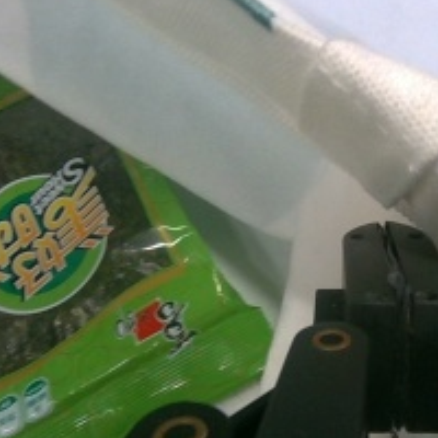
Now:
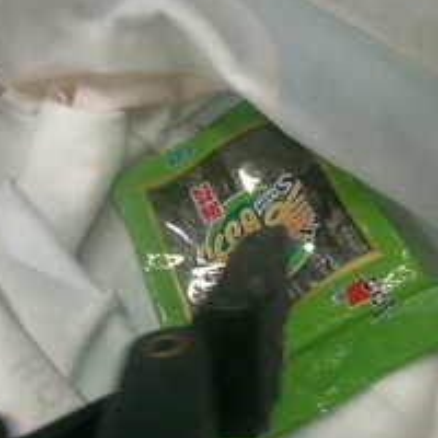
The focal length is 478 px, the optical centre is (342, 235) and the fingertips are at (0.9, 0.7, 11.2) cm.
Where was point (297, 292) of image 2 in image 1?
[75, 321]
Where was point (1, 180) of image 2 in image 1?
out of view
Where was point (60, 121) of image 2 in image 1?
out of view
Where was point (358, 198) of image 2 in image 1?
[159, 193]
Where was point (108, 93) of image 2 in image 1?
out of view
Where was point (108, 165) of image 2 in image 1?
out of view
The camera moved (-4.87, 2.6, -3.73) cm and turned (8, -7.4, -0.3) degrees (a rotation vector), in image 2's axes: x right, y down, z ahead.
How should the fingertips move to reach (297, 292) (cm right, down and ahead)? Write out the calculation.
Match in image 1: (75, 321)
Lens distortion: small
Without the rotation = (75, 321) rotated by (-8, 7.4, 0.3) degrees = (143, 383)
Disparity in x = 143 - 297 = -154 px
Pixels from centre = 143 - 342 = -199 px
Depth = (focal length * move right - pixels from centre * move ahead) / disparity = (478 * (-4.87) - (-199) * (-3.73)) / (-154) = (-2327.86 - 742.27) / (-154) = -3070.13 / (-154) = 19.9 cm
Right of the camera = (x - centre x) * depth / focal length = (297 - 342) * 19.9 / 478 = -1.9 cm
Down from the camera = (y - centre y) * depth / focal length = (292 - 235) * 19.9 / 478 = 2.4 cm
Offset = (right, down, depth) - fingertips = (-1.9, 2.4, 19.9) - (0.9, 0.7, 11.2) = (-2.8, 1.7, 8.7) cm
Between the fingers? no
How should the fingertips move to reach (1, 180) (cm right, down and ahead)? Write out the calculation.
Match in image 1: out of view, so can't triangulate
Depth: about 22.2 cm
Right of the camera: about -16.1 cm
Down from the camera: about -2.6 cm
Offset = (right, down, depth) - fingertips = (-16.1, -2.6, 22.2) - (0.9, 0.7, 11.2) = (-17.0, -3.3, 11.0) cm
Between the fingers? no
